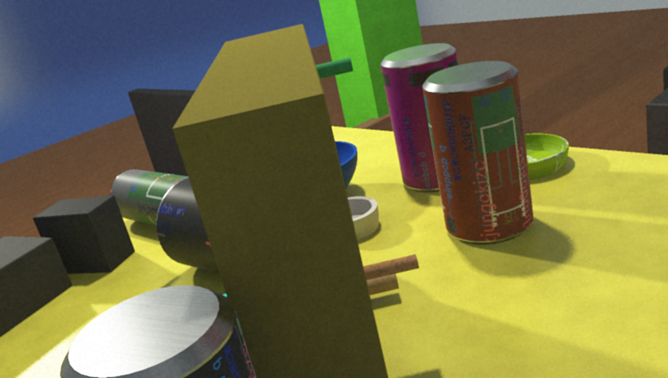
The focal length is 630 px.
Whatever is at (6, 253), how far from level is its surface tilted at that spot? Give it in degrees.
0
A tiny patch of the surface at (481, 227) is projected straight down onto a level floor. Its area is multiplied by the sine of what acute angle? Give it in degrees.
0
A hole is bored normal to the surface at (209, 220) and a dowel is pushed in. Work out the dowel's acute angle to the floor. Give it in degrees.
0
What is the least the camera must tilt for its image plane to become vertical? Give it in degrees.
21
